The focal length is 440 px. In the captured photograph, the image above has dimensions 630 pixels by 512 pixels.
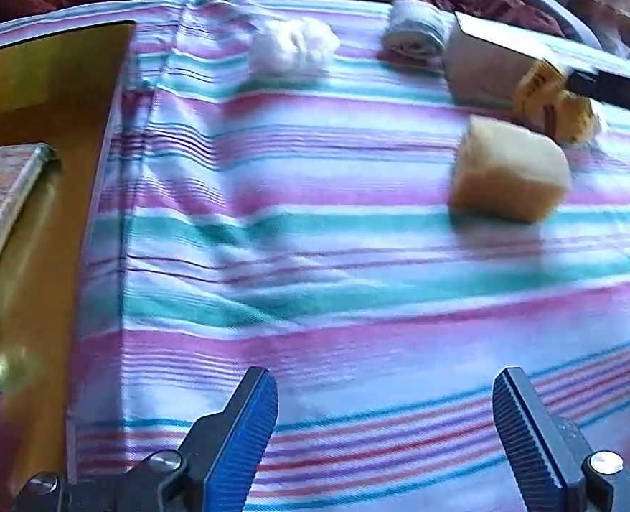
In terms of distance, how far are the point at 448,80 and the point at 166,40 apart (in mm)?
247

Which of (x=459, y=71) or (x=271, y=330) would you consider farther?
(x=459, y=71)

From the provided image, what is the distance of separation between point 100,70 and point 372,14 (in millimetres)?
292

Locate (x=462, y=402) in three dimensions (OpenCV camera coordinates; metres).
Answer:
(0.058, 0.059, 0.164)

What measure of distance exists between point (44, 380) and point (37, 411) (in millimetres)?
14

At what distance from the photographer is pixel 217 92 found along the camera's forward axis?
11.54 inches

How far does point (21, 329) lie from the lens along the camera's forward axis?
16.6cm

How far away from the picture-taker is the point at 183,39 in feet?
1.09

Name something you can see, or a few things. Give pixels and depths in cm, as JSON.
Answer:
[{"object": "gold tray", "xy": [36, 79], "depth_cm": 24.6}, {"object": "sponge", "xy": [509, 179], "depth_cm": 22.1}]

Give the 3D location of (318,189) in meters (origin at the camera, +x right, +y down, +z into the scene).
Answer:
(0.001, -0.035, 0.232)

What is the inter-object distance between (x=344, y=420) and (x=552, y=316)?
0.393 ft

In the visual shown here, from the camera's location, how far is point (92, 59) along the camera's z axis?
0.25 m

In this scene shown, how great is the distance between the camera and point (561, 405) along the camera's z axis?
0.17 m

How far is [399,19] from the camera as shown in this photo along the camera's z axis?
347 mm

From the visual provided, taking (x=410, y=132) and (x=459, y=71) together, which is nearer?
(x=410, y=132)

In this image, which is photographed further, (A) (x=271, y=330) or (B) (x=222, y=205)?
(B) (x=222, y=205)

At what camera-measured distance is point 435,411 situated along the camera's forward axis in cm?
16.0

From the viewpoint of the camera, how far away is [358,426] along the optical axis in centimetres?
15.5
